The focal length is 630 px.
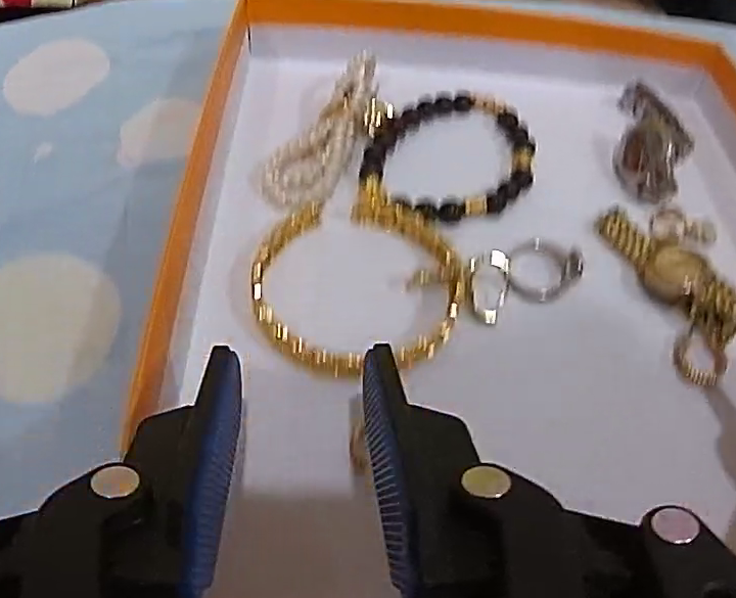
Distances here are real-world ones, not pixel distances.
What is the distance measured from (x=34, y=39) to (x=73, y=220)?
0.390ft

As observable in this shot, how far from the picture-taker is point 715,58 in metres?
0.23

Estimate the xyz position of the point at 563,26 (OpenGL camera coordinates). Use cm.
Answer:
(8.1, 10.6, -22.7)

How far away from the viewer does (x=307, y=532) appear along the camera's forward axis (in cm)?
13.9

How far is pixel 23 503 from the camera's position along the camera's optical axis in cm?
13.2

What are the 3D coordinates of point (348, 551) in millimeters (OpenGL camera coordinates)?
(-3, -58, -137)

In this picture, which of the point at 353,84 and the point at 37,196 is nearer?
the point at 37,196

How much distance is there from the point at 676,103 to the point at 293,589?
24.1cm

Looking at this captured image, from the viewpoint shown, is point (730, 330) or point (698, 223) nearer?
point (730, 330)

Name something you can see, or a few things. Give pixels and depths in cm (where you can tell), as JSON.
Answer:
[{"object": "gold chain bracelet", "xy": [352, 297]}, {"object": "orange-rimmed white tray", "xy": [188, 231], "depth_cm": 15.8}, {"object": "gold watch", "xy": [679, 277], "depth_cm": 18.2}, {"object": "pearl bracelet", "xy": [316, 149]}, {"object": "silver watch", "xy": [648, 149], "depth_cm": 21.0}, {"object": "dark bead bracelet", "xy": [449, 165]}]

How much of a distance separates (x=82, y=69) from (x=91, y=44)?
18 millimetres

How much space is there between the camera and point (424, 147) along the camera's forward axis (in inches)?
8.39

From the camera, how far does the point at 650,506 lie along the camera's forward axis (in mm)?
147

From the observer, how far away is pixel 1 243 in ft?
0.57

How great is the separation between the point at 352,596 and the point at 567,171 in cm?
15.7

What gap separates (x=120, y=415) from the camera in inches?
5.88

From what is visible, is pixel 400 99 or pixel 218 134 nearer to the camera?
pixel 218 134

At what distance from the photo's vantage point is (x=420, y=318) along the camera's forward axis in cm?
17.4
